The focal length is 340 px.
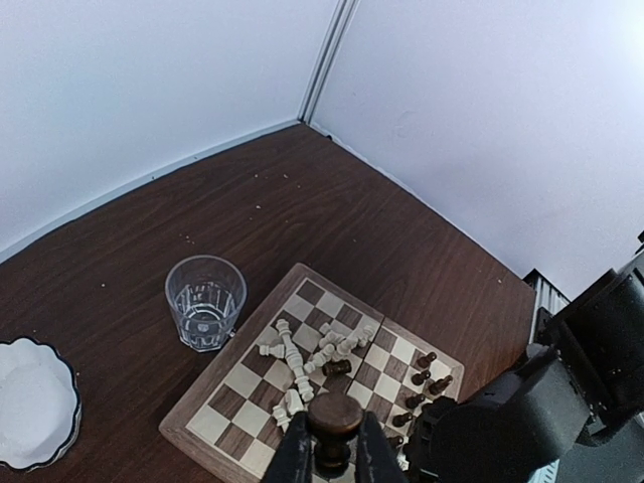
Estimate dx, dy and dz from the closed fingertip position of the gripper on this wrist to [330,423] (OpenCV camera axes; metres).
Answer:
(-0.001, -0.008, -0.013)

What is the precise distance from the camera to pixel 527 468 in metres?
0.111

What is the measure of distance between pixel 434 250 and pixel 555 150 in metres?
0.345

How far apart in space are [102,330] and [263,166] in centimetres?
42.4

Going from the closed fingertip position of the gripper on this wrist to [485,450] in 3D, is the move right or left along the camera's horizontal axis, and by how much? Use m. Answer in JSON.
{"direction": "right", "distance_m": 0.070}

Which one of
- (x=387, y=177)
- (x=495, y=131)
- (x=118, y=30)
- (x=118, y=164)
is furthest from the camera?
(x=387, y=177)

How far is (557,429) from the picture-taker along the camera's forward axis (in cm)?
10.9

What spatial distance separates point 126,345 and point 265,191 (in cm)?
35.6

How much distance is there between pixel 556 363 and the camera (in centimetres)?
14.2

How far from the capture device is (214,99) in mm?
565

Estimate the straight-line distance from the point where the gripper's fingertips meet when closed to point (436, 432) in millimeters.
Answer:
87

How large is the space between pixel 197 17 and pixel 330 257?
439 millimetres

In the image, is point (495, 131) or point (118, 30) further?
point (495, 131)

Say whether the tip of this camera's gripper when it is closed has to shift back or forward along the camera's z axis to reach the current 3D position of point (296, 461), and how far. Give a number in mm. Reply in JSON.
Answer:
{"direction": "back", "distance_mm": 26}

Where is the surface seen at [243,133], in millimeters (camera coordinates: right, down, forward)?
(-195, -261, 704)

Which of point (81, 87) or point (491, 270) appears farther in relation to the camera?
point (491, 270)

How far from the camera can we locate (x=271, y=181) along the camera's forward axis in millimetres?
616

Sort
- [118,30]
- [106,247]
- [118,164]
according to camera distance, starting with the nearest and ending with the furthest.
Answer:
[118,30] < [106,247] < [118,164]

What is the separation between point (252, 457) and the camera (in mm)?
286

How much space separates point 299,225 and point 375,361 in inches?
10.25

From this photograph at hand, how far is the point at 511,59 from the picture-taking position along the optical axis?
54.3 cm

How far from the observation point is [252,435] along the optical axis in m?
0.301

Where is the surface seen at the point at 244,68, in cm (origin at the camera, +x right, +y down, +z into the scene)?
(-16.7, -34.9, 57.2)

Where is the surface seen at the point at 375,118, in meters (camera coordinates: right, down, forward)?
(0.108, -0.322, 0.774)

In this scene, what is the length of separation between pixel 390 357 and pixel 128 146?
20.04 inches

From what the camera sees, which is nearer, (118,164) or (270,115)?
(118,164)

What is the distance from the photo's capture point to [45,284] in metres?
0.333
